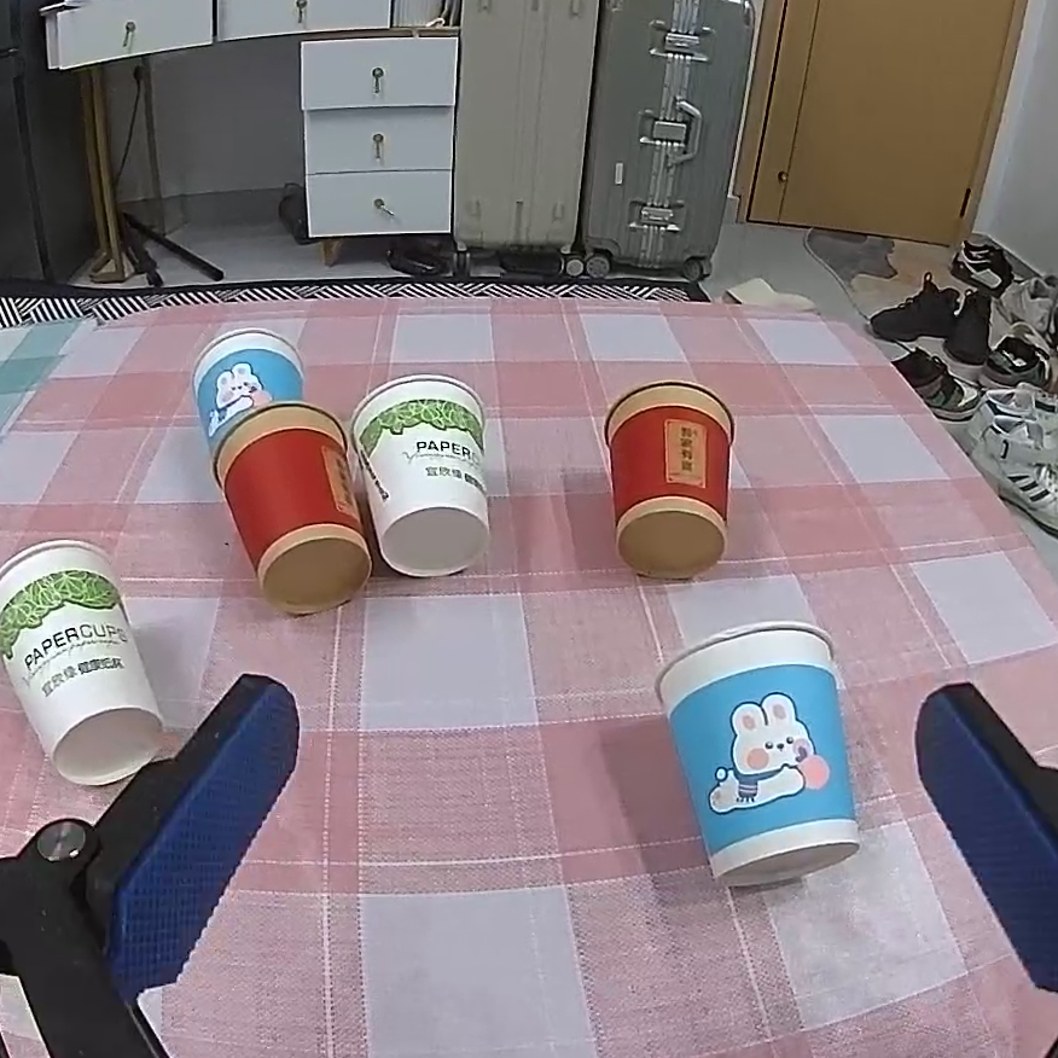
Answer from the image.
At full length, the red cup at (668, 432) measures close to 4.0 inches.
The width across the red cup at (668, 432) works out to 2.2 inches.
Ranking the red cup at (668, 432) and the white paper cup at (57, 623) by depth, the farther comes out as the red cup.
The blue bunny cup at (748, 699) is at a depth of 9.8 inches.
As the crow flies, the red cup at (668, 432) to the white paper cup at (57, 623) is 11.7 inches.
